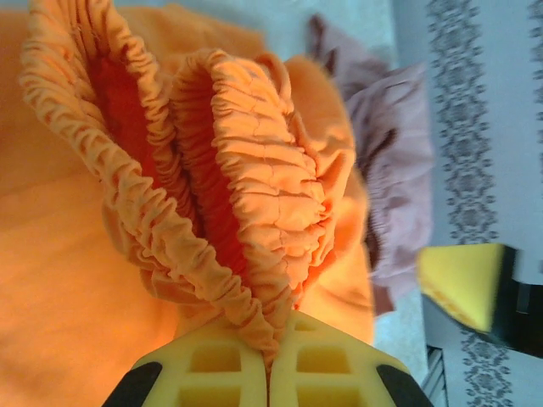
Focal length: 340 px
1. Depth estimate for the pink cloth at column 399, row 161, please. Give it in centimetres. Digits only.
37.4
2. Along the viewing direction, how far away is the point at column 407, row 359 in centimetres? Digits only.
51.0
3. What's the range from the camera to the point at column 376, row 326 in centimetres? Digits only.
43.8
4. From this vantage point, how far off is the point at column 466, row 313 in centimetres? Digits only.
20.4
